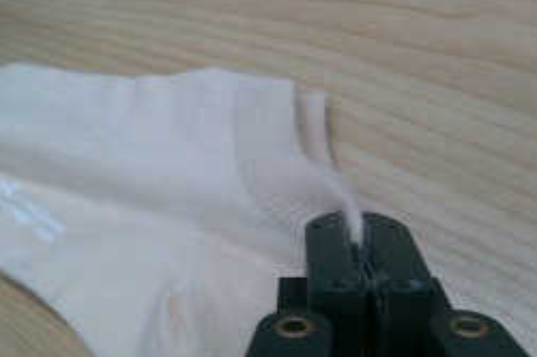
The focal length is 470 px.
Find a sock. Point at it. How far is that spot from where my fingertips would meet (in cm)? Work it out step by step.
Where the fingertips would meet: at (351, 254), depth: about 11.2 cm
Sock: at (134, 190), depth: about 12.7 cm
Forward = object depth - fingertip depth = 12.7 - 11.2 = 1.5 cm
Right of the fingertips: about -5.8 cm
Down from the fingertips: about -1.7 cm
Total distance = sqrt(forward^2 + right^2 + down^2) = sqrt(1.5^2 + (-5.8)^2 + (-1.7)^2) = 6.2 cm
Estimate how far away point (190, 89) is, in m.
0.141
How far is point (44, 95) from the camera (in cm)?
16.5
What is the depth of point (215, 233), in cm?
11.6
